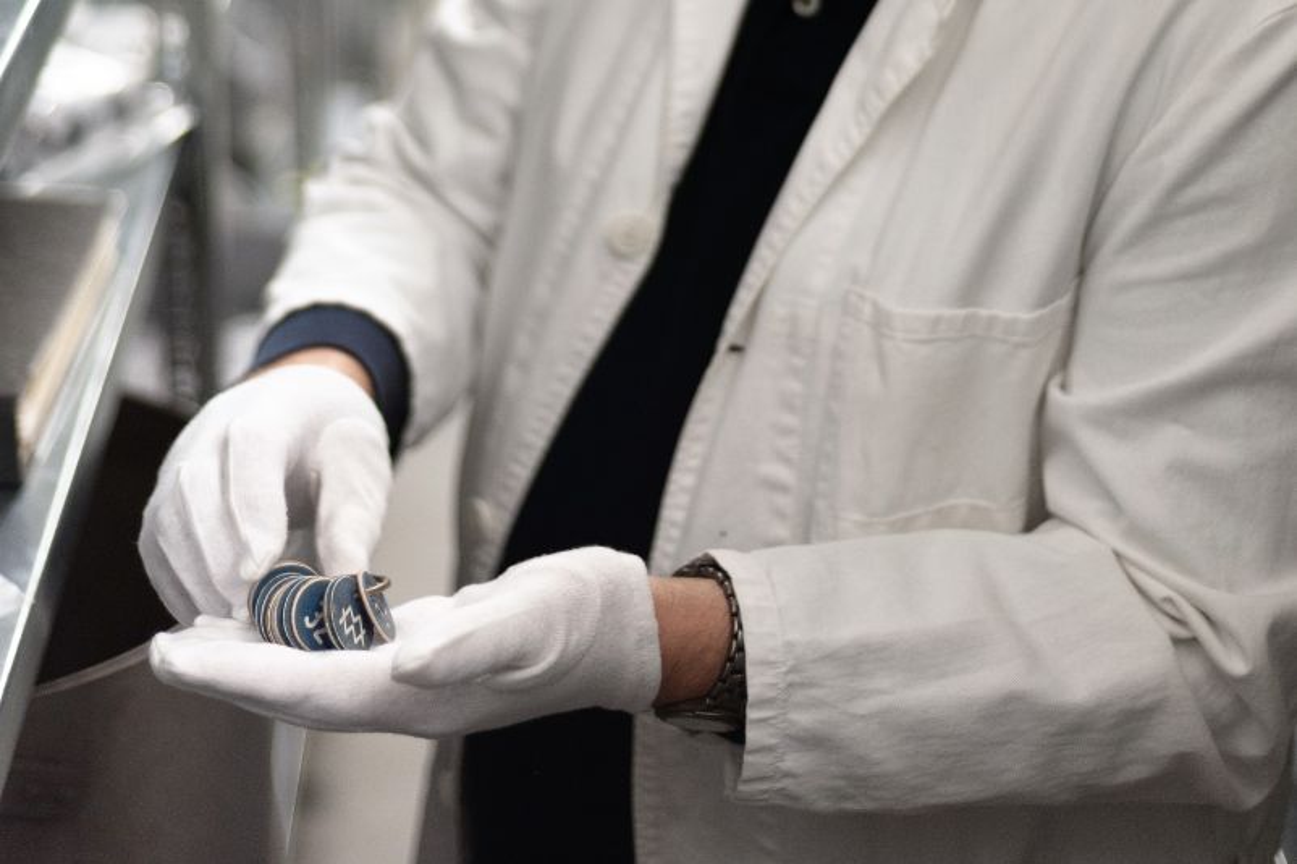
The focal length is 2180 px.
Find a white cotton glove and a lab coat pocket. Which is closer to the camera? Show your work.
White cotton glove: pixel (450, 656), depth ≈ 83.5 cm
Lab coat pocket: pixel (935, 415), depth ≈ 102.1 cm
Compare the depths: 83.5 < 102.1
Closer: white cotton glove
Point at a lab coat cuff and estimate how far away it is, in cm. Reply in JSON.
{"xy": [760, 680], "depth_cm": 92.8}
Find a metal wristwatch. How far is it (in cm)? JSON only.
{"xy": [731, 675], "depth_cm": 93.6}
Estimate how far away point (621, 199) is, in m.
1.112
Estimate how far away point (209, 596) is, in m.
0.921
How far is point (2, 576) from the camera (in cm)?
91.8
